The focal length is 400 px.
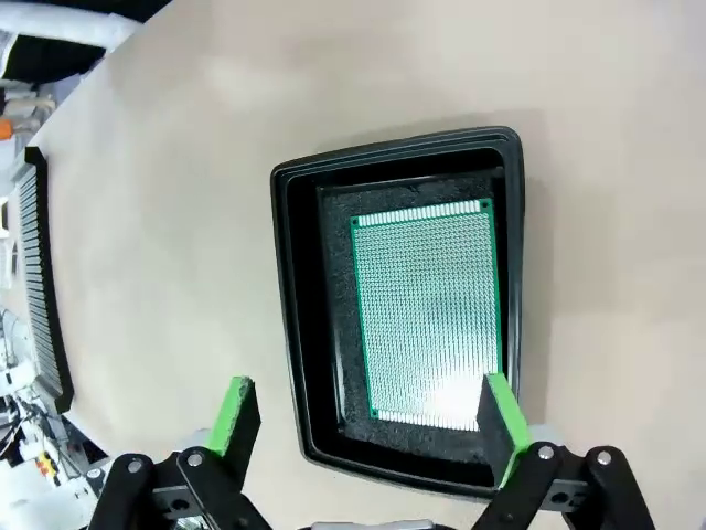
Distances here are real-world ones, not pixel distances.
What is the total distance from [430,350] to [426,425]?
0.047m

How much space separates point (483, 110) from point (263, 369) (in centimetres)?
23.6

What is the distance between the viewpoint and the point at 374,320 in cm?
22.5

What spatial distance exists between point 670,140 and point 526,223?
8.8cm

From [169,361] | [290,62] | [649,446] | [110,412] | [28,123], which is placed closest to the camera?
[649,446]

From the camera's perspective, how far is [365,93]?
0.218m

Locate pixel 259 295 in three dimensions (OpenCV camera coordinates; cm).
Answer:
(-6.9, 1.6, 28.5)

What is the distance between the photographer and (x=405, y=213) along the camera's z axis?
8.08 inches

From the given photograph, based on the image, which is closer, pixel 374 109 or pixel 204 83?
pixel 374 109

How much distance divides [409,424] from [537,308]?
0.100m

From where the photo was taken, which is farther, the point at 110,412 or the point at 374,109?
the point at 110,412

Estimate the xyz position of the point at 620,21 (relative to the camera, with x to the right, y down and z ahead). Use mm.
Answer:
(133, -126, 137)

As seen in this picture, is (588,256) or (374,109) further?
(374,109)

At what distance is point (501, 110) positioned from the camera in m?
0.181

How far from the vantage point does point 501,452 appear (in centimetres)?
10.2

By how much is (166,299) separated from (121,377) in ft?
0.602

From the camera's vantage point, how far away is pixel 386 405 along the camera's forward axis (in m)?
0.229

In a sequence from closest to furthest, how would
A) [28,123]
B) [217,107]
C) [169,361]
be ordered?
1. [217,107]
2. [169,361]
3. [28,123]

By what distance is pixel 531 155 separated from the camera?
17.7 cm

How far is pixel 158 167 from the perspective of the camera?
0.335 m

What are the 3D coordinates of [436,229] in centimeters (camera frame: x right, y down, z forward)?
(4.2, -2.2, 19.8)

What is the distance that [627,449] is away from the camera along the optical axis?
16.2cm
